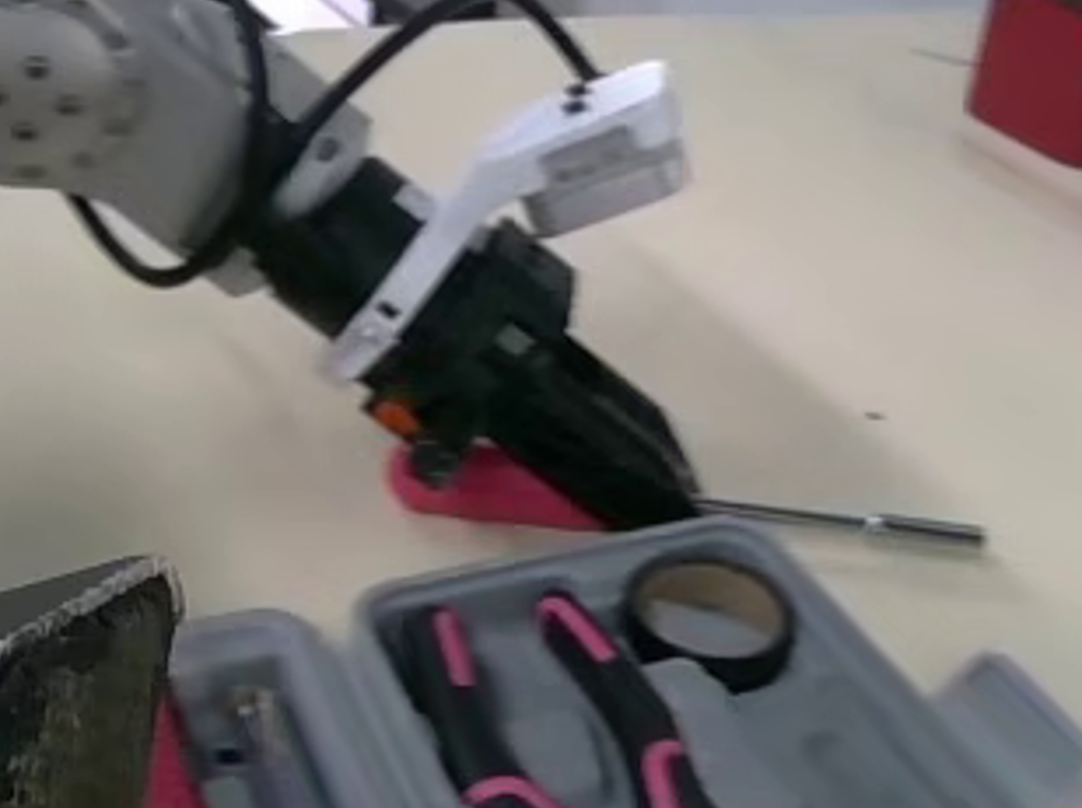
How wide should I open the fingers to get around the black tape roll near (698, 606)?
Around 4.3 cm, I'd say.
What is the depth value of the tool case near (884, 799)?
Its depth is about 29.9 cm.
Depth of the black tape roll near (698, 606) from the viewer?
The depth is 34.7 cm.
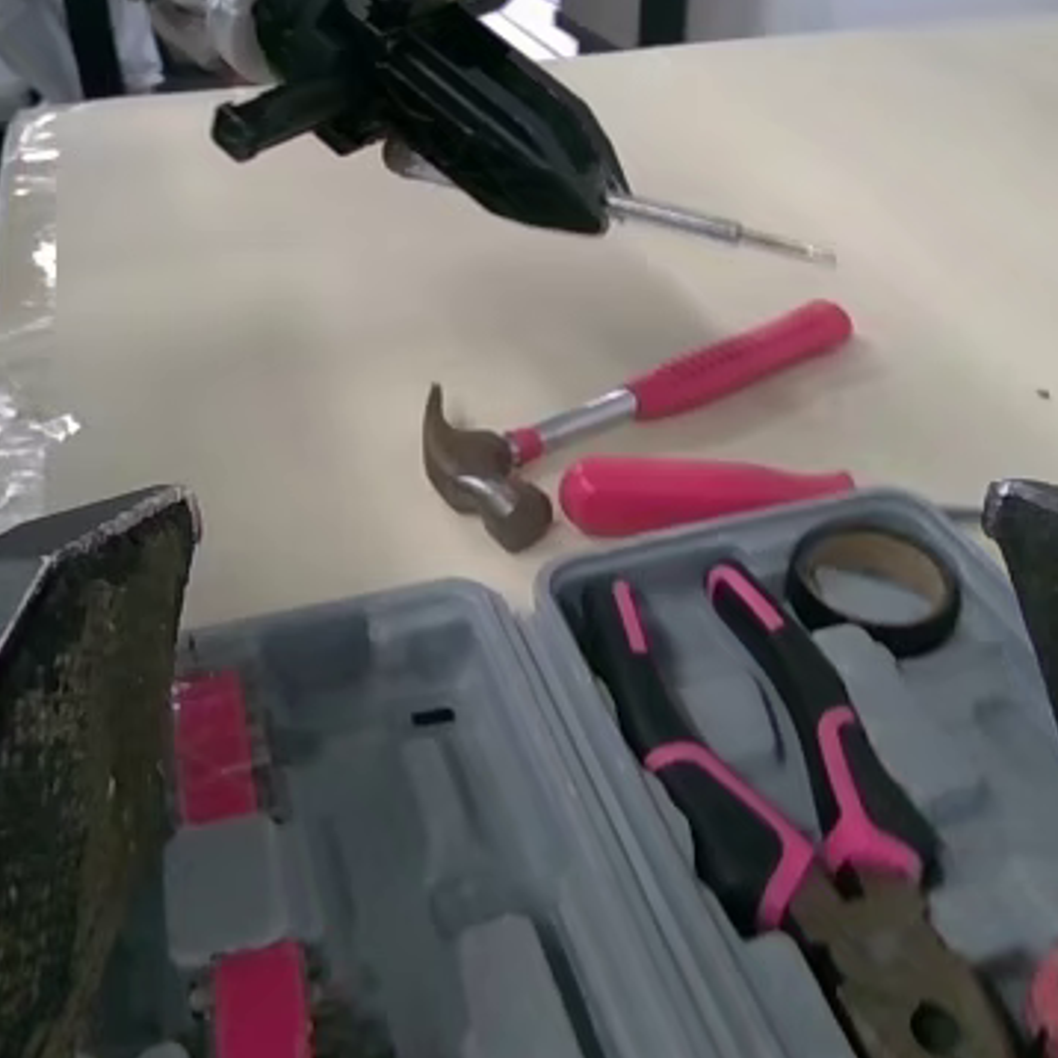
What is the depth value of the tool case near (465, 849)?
Its depth is about 24.5 cm.
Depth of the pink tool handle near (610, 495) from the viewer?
The depth is 33.3 cm.
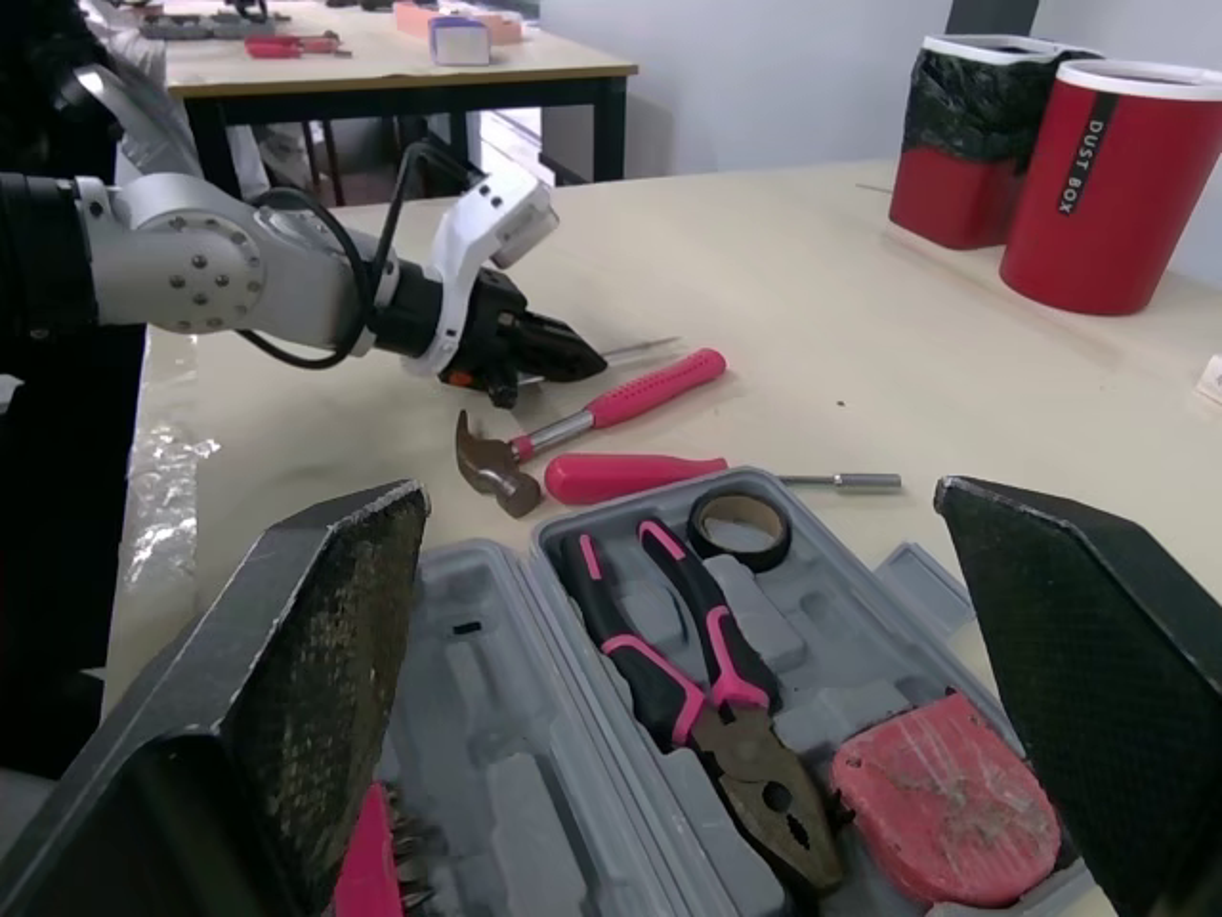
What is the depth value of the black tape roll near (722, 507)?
Its depth is about 32.7 cm.
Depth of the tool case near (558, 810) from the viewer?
The depth is 22.1 cm.
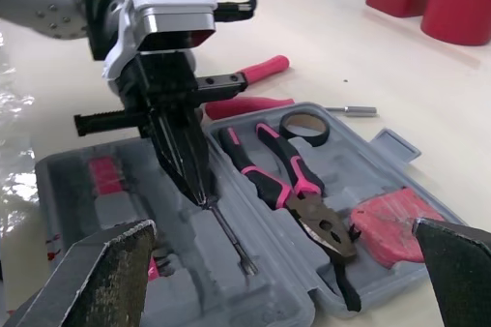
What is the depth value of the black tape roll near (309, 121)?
Its depth is about 33.9 cm.
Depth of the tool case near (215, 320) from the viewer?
The depth is 20.3 cm.
